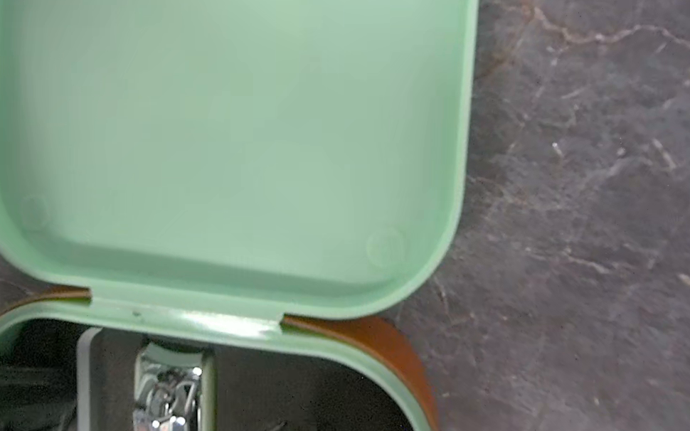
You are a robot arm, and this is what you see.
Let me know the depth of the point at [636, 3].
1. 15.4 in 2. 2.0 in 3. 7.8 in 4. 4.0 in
4
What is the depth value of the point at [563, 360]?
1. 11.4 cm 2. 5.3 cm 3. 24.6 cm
1
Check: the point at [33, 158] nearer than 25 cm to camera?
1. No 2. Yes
2
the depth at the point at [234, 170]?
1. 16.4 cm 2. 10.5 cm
2
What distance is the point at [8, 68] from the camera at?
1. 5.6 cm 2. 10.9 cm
2
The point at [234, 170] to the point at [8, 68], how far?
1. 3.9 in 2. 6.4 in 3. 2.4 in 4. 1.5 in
3
